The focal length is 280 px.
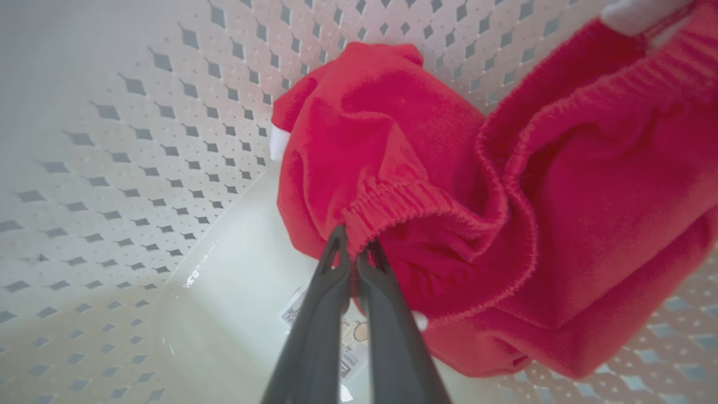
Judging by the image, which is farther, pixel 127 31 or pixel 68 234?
pixel 68 234

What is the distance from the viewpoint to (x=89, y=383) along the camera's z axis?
0.409 feet

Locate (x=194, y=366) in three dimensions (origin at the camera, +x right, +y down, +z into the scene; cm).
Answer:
(-9.7, 10.2, 15.8)

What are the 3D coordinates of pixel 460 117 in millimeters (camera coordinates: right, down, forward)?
(51, -39, 139)

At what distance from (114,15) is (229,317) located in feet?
0.508

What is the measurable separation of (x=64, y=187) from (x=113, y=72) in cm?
4.8

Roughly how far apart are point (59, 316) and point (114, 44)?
13.1 cm

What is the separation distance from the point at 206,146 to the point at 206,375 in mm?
133

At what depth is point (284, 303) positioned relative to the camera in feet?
0.545

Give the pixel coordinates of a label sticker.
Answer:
[291, 313]

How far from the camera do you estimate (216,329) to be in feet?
0.532

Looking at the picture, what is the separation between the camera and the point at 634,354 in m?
0.097

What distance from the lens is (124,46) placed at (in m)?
0.082

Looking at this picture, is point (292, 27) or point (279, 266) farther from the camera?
point (279, 266)

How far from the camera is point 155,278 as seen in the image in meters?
0.161

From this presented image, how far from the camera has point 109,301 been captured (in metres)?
0.145

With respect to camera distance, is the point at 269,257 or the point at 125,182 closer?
the point at 125,182

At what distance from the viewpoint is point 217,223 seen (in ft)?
0.571
